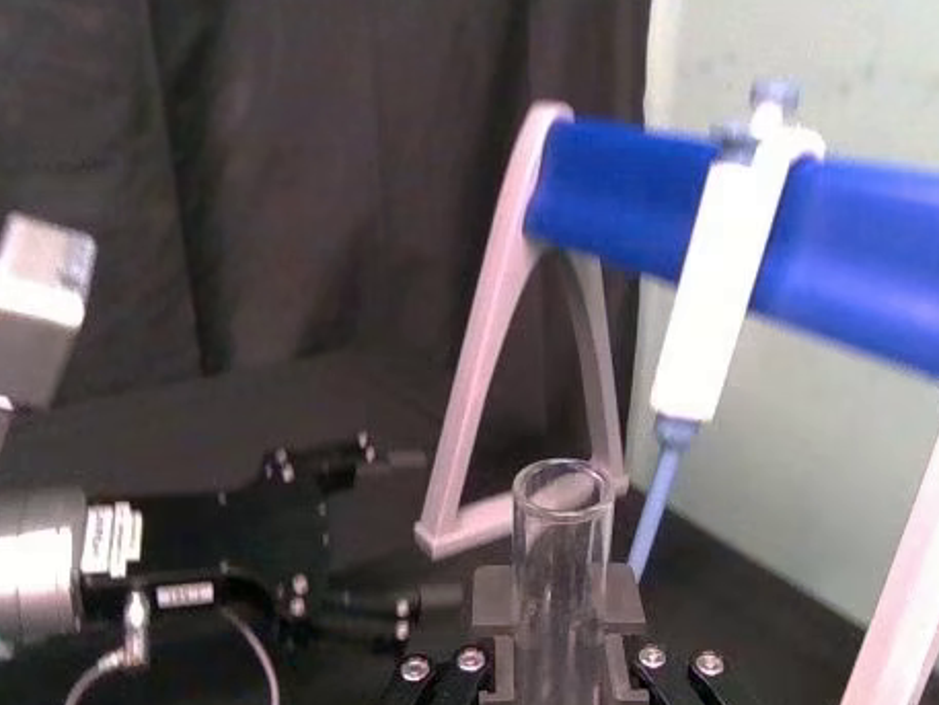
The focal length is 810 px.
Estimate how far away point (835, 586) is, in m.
0.818
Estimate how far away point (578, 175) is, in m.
0.433
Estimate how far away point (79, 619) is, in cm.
31.0
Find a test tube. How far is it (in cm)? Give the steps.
Position in the image: (564, 496)
Opposite edges: (517, 606), (603, 608)
Size in pixels = √((603 − 517)² + (608 − 606)²) = 86 px
Physical size ≈ 1.5 cm
Depth = focal length × physical size ÷ size in pixels = 810 × 1.5 ÷ 86 = 14.1 cm
